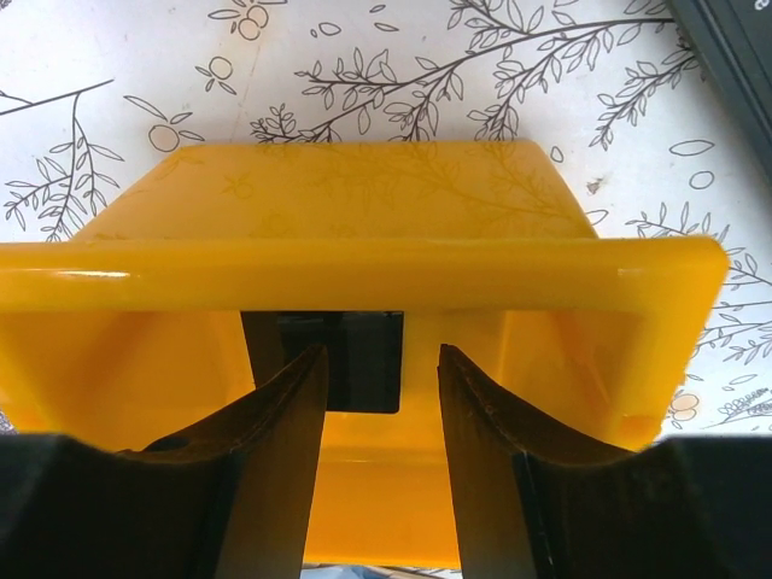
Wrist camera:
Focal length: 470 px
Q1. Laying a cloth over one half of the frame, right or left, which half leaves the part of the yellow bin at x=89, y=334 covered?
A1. Left.

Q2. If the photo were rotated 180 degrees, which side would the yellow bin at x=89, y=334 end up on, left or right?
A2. Right.

